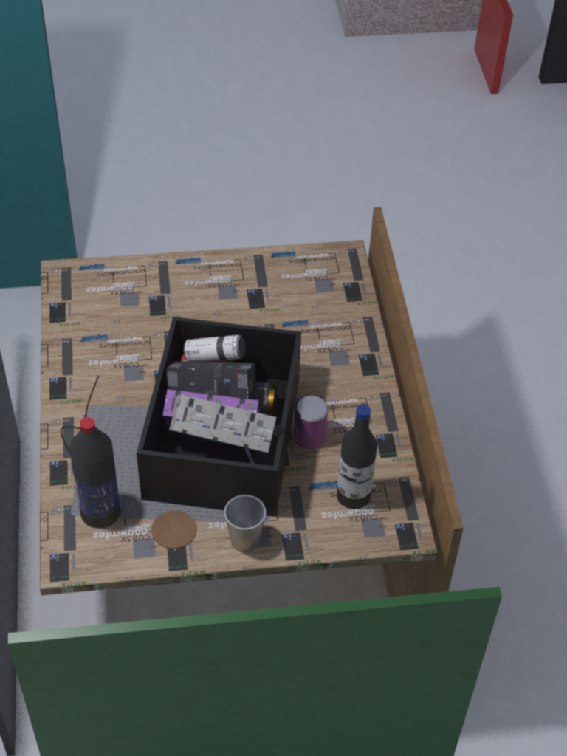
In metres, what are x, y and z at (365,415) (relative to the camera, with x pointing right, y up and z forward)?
(0.166, -0.076, 2.550)

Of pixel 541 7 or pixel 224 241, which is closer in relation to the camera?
pixel 224 241

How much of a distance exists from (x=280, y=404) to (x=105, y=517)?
514 millimetres

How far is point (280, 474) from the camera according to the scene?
2.713m

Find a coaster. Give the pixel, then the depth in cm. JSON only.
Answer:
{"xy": [173, 529], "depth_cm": 271.1}

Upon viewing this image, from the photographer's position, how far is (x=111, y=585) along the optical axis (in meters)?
2.638

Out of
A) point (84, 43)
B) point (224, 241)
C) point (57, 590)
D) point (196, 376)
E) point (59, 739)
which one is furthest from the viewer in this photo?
point (84, 43)

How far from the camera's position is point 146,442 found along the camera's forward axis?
2683 millimetres

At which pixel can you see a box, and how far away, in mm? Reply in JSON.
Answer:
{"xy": [222, 423], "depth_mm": 2626}

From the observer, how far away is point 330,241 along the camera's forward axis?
4426mm

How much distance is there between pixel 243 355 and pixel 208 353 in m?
0.079

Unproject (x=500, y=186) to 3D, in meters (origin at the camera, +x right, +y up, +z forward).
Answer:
(0.805, 0.709, 4.641)

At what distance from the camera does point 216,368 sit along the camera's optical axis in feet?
9.155

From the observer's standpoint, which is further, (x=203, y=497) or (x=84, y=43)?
(x=84, y=43)

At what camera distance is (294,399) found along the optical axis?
9.500 ft

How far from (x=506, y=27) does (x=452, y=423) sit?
1.740 metres

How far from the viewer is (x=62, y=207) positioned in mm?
3993

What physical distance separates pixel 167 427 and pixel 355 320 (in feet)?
1.989

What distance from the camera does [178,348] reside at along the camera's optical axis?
9.709 feet
